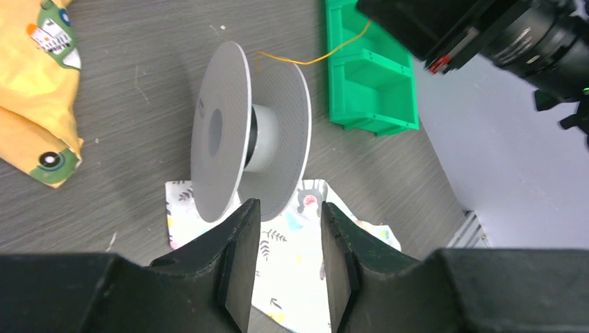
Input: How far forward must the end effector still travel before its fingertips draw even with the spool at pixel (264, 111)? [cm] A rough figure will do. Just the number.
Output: 18
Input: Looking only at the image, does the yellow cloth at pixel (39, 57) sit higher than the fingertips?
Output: Yes
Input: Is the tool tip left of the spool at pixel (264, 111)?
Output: No
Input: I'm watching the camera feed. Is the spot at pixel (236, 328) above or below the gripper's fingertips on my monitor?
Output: Below
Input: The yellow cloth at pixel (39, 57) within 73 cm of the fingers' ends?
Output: Yes
